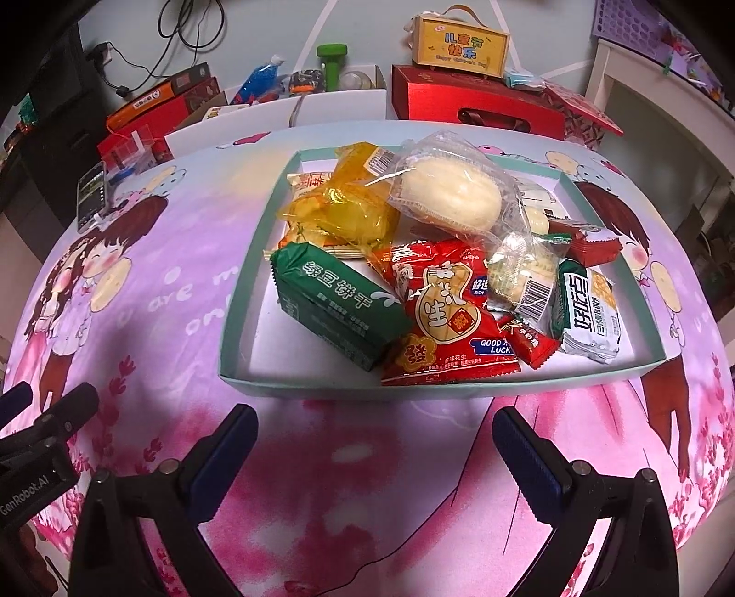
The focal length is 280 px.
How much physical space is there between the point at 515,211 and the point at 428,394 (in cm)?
11.0

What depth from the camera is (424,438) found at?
13.9 cm

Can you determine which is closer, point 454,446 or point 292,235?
point 454,446

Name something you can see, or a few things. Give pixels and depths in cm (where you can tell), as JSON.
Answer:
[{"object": "tray", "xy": [239, 294], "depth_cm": 15.8}, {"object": "clear-wrapped bun", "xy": [450, 197]}]

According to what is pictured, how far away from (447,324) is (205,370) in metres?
0.150

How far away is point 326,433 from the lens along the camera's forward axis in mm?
141

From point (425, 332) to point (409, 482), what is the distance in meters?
0.077

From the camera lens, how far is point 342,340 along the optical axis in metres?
0.145

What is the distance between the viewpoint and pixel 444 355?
0.459 ft

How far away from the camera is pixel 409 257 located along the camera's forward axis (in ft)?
0.479

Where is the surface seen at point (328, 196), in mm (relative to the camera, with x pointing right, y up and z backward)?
(-24, 70, -144)

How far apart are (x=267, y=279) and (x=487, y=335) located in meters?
0.147

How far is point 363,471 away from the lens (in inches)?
5.15

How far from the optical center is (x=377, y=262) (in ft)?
0.491

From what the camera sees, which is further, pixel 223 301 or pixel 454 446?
pixel 223 301

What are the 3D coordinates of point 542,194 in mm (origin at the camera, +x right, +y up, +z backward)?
(146, 111, -192)

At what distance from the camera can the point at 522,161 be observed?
23.3 centimetres

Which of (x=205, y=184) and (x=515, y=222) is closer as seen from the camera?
(x=515, y=222)
